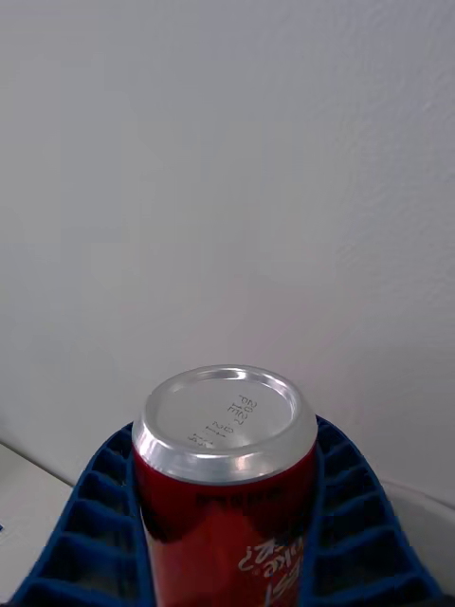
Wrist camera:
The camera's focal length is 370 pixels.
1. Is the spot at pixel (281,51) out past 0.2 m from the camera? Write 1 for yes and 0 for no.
0
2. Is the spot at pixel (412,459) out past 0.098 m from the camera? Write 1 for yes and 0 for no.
1
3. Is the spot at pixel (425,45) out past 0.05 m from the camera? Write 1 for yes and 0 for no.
1
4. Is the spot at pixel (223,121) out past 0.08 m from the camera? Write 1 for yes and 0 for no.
1
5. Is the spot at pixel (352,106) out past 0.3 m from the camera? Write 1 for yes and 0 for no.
0
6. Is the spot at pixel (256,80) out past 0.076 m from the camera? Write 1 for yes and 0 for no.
1
